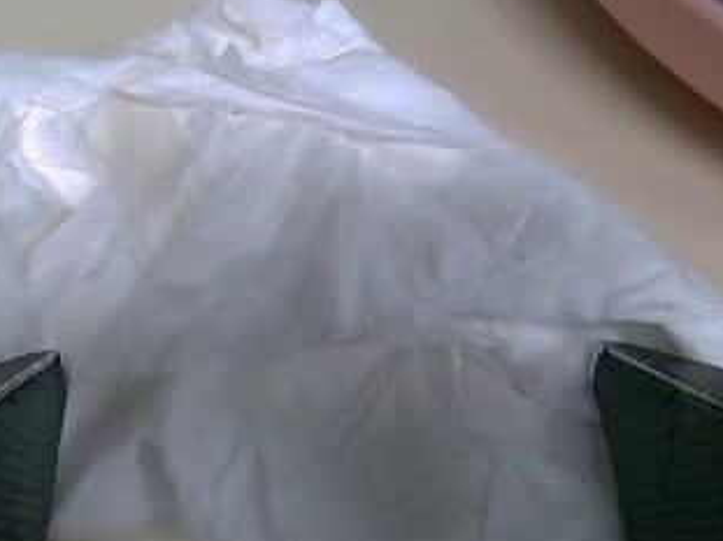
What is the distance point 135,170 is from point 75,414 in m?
0.03

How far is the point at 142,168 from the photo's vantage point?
0.10 metres

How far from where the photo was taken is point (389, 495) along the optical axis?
0.304ft

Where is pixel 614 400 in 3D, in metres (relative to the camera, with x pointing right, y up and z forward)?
(0.025, -0.013, 0.095)

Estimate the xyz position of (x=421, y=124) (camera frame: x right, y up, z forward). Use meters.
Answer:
(0.007, 0.017, 0.111)

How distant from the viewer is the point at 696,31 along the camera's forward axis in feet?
0.41

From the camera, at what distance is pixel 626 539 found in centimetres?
9.3

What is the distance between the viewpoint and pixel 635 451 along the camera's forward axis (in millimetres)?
91

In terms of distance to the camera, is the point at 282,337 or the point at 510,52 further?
the point at 510,52

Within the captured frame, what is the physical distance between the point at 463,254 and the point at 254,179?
24mm

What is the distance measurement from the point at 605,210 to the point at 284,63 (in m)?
0.04

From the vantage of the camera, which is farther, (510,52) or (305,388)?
(510,52)

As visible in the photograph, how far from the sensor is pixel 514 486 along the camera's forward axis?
0.310 ft

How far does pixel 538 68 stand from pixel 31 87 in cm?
7.9

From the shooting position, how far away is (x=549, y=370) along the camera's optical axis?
0.324ft

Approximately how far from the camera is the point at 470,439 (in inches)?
3.76

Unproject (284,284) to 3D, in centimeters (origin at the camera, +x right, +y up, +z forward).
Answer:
(-0.8, -0.2, 9.8)

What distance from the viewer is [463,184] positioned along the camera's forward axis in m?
0.10

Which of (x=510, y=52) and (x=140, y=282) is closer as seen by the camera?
(x=140, y=282)

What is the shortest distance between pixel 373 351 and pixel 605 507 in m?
0.03
